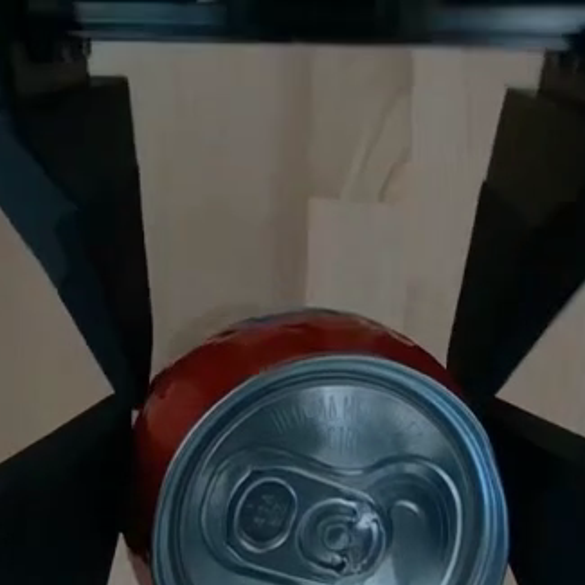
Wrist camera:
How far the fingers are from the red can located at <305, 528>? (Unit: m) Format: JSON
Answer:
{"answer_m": 0.025}
